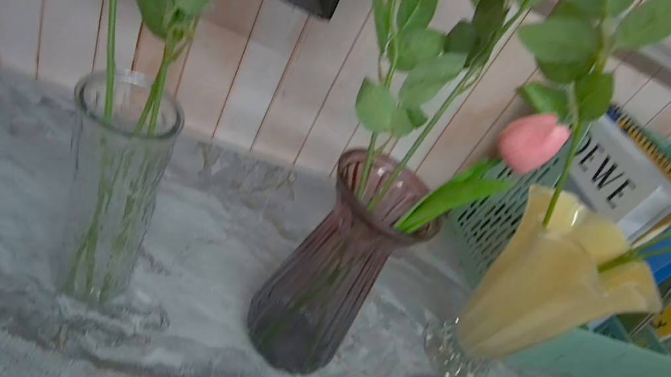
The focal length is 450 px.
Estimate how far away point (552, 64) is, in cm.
31.6
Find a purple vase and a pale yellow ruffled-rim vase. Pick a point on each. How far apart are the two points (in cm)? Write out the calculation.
Purple vase: at (304, 306), depth ≈ 41.0 cm
Pale yellow ruffled-rim vase: at (544, 290), depth ≈ 43.5 cm
Offset across the image ≈ 23.4 cm
Depth offset = 43.5 - 41.0 = 2.5 cm
Total distance = √(offset across the image² + depth offset²) = √(23.4² + 2.5²) = 23.5 cm
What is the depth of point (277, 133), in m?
0.717
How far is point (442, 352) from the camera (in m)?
0.555
